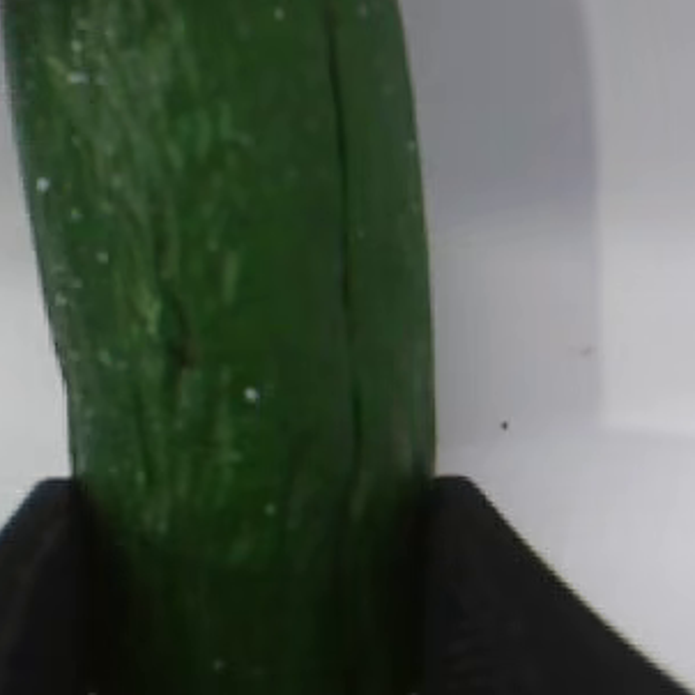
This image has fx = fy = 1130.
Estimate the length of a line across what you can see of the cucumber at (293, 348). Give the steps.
Physical size ≈ 3.7 cm
Edge pixels: (62, 376), (430, 332)
Size in the image = √((430 - 62)² + (376 - 332)²) = 371 px
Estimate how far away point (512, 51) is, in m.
0.146
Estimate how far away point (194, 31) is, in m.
0.095
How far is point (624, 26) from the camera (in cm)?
14.6
